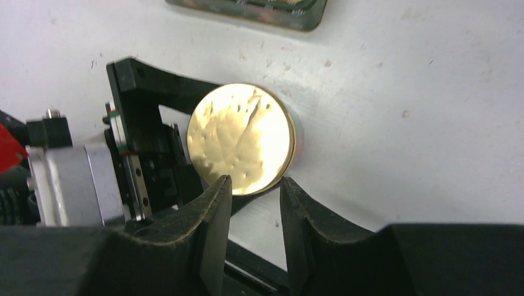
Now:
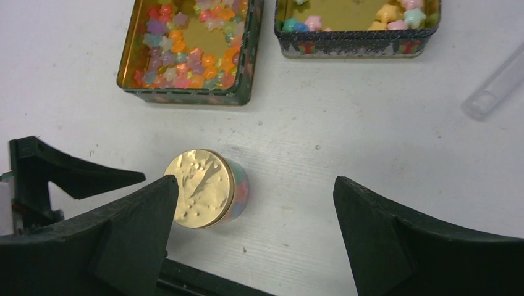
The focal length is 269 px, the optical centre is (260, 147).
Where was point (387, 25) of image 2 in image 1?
out of view
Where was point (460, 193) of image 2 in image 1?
out of view
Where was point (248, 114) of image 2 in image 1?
[312, 46]
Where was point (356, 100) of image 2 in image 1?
[487, 53]
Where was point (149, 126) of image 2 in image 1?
[170, 40]
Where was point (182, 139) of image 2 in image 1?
[213, 66]
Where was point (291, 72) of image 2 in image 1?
out of view
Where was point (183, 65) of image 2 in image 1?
out of view
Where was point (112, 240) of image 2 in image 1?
on the gripper
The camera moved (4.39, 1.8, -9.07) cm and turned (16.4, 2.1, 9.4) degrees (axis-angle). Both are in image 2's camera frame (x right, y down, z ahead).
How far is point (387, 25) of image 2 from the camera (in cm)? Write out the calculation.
Same point in image 1: out of view, so can't triangulate
Estimated depth ~ 30.9 cm
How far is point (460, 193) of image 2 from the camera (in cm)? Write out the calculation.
Same point in image 1: out of view, so can't triangulate
Estimated depth ~ 27.2 cm
